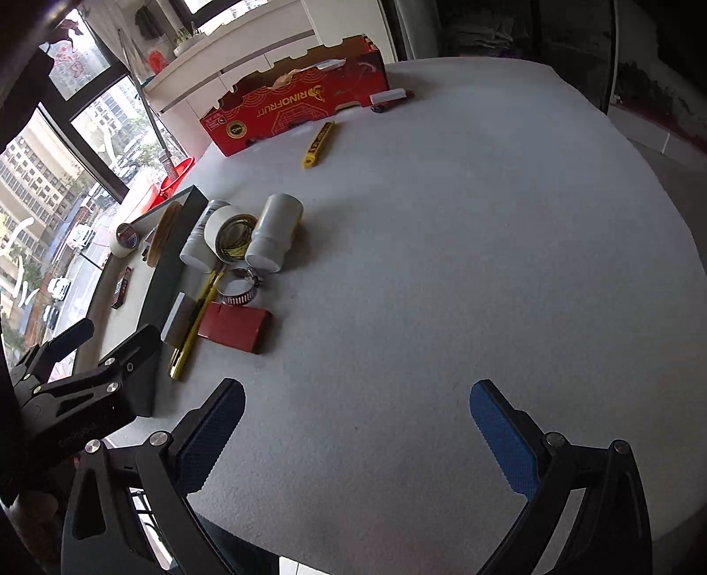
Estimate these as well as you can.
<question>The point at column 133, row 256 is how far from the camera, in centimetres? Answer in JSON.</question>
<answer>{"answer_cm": 32.8}</answer>
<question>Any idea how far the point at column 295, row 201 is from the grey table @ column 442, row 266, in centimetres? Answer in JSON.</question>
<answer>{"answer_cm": 13.1}</answer>
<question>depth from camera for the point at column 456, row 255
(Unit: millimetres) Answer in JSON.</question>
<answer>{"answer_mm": 182}</answer>
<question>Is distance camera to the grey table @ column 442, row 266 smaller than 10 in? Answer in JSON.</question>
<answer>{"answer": true}</answer>
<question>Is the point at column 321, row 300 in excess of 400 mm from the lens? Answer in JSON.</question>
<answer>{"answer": false}</answer>
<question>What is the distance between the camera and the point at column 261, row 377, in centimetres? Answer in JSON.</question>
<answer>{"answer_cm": 18.2}</answer>
